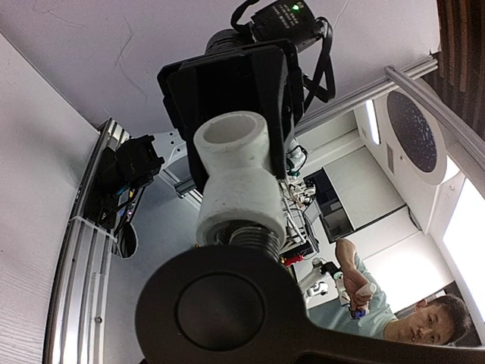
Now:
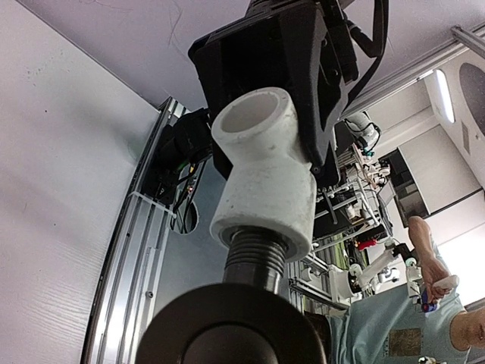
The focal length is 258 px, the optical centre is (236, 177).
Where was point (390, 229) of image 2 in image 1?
[316, 245]
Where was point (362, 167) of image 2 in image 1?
[288, 187]
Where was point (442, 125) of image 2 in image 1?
[368, 146]
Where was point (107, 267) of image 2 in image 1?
[55, 294]
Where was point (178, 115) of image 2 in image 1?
[117, 137]
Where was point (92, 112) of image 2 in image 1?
[35, 130]
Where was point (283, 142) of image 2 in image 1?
moved
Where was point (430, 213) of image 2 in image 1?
[355, 229]
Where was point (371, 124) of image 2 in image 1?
[299, 147]
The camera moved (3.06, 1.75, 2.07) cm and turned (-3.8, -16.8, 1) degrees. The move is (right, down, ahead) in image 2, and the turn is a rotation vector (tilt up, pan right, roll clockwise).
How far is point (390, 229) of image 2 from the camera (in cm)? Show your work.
Match in image 1: (316, 245)
Lens distortion: too large to triangulate
Depth by eye ≈ 239.8 cm
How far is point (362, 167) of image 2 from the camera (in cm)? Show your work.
Match in image 1: (288, 187)
Lens distortion: too large to triangulate
Depth by eye ≈ 255.3 cm
